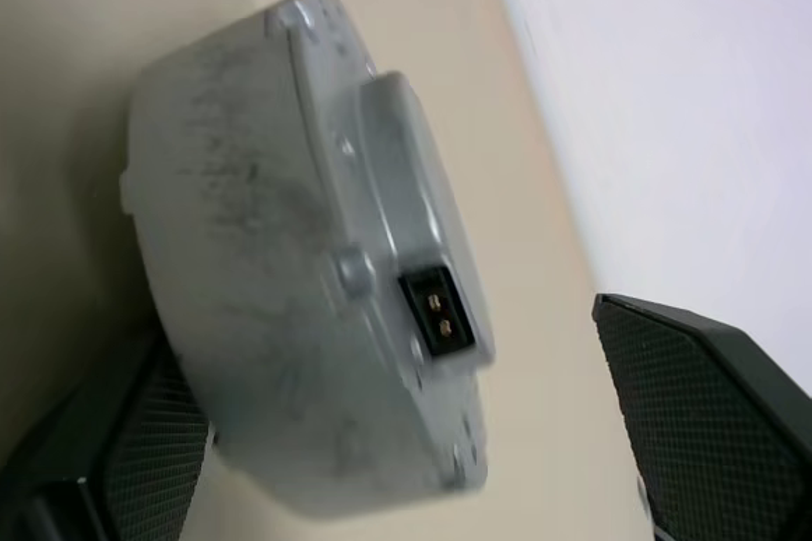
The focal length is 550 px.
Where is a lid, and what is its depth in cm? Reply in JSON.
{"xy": [295, 266], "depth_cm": 6.3}
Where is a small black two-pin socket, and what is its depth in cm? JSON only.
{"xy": [439, 319], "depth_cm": 7.7}
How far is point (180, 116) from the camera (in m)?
0.07
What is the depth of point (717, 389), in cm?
6.8
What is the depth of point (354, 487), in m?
0.08
